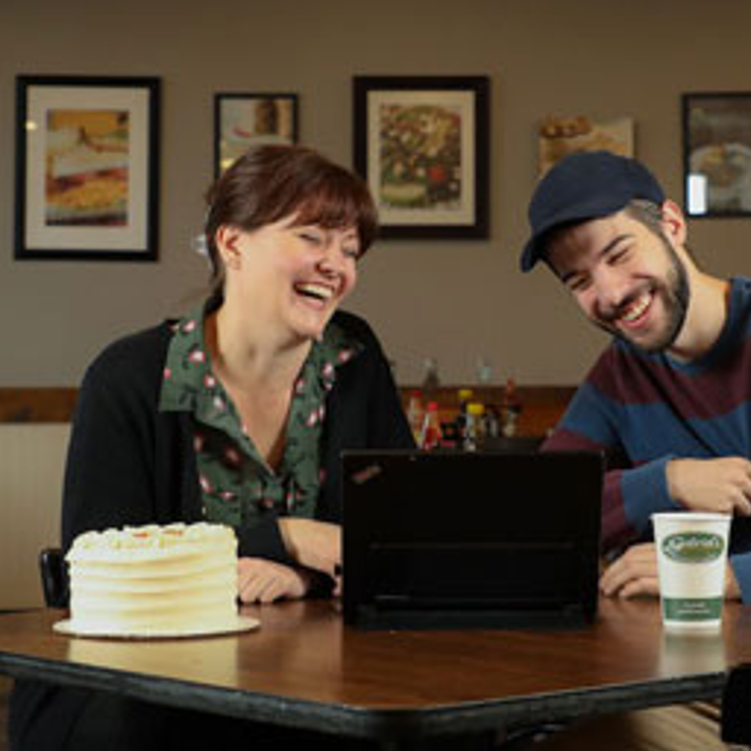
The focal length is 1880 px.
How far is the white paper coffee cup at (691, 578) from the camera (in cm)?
208.2
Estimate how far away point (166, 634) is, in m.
2.037
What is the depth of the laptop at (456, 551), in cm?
211.7
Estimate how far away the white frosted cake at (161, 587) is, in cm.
203.3
